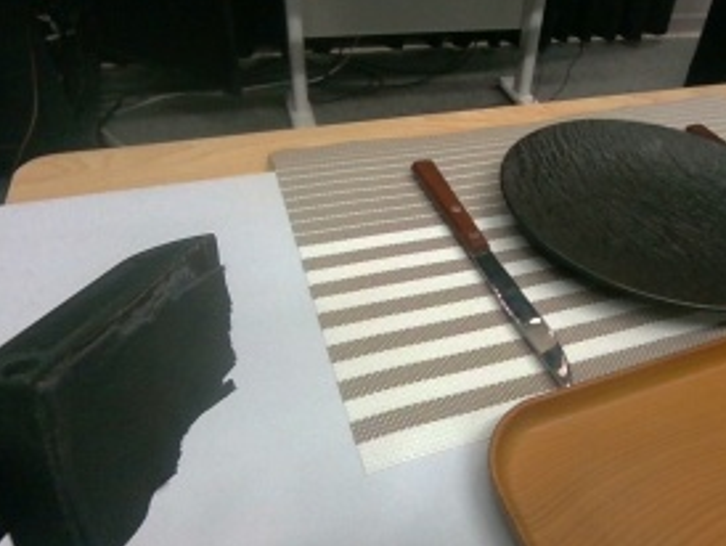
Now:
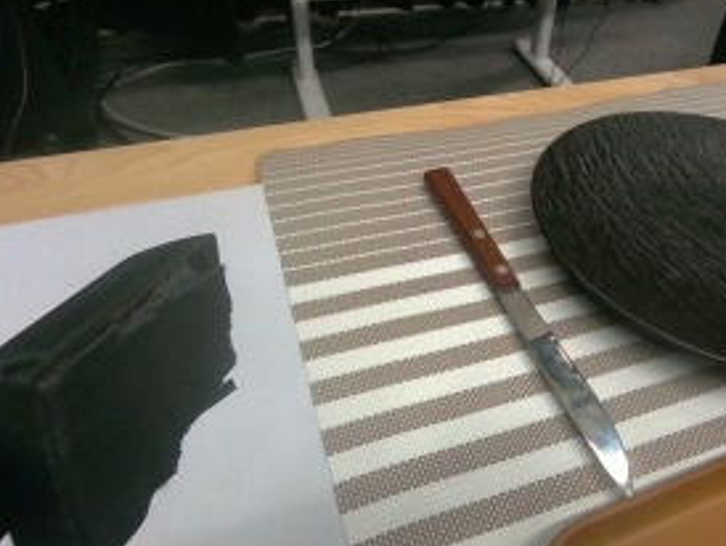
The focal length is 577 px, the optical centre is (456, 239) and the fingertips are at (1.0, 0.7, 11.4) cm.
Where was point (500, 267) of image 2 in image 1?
[474, 234]
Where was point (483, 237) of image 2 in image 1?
[460, 211]
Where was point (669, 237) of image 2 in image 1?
[613, 214]
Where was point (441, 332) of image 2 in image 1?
[423, 281]
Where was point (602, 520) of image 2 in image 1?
[541, 403]
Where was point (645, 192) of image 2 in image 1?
[596, 181]
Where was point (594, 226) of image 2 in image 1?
[552, 205]
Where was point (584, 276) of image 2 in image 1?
[543, 240]
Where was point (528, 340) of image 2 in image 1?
[495, 287]
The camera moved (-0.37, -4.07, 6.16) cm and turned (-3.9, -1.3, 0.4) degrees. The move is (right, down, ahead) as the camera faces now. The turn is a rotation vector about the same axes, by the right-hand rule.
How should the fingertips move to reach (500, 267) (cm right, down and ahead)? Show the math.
In image 1: (474, 234)
Lens distortion: small
Without the rotation = (474, 234) rotated by (3.9, 1.3, -0.4) degrees = (487, 194)
Parallax in y = 194 - 267 = -73 px
Pixels from centre = 194 - 239 = -45 px
Depth = (focal length * move down - pixels from centre * move ahead) / parallax = (577 * (-4.07) - (-45) * 6.16) / (-73) = (-2348.39 - (-277.2)) / (-73) = -2071.19 / (-73) = 28.4 cm
Right of the camera = (x - centre x) * depth / focal length = (500 - 456) * 28.4 / 577 = 2.2 cm
Down from the camera = (y - centre y) * depth / focal length = (267 - 239) * 28.4 / 577 = 1.4 cm
Offset = (right, down, depth) - fingertips = (2.2, 1.4, 28.4) - (1.0, 0.7, 11.4) = (1.2, 0.7, 17.0) cm
Would the fingertips close on that exact spot? no
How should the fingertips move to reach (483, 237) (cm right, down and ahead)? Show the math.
In image 1: (460, 211)
Lens distortion: small
Without the rotation = (460, 211) rotated by (3.9, 1.3, -0.4) degrees = (473, 171)
Parallax in y = 171 - 237 = -66 px
Pixels from centre = 171 - 239 = -68 px
Depth = (focal length * move down - pixels from centre * move ahead) / parallax = (577 * (-4.07) - (-68) * 6.16) / (-66) = (-2348.39 - (-418.88)) / (-66) = -1929.51 / (-66) = 29.2 cm
Right of the camera = (x - centre x) * depth / focal length = (483 - 456) * 29.2 / 577 = 1.4 cm
Down from the camera = (y - centre y) * depth / focal length = (237 - 239) * 29.2 / 577 = -0.1 cm
Offset = (right, down, depth) - fingertips = (1.4, -0.1, 29.2) - (1.0, 0.7, 11.4) = (0.4, -0.8, 17.8) cm
Would the fingertips close on that exact spot? no
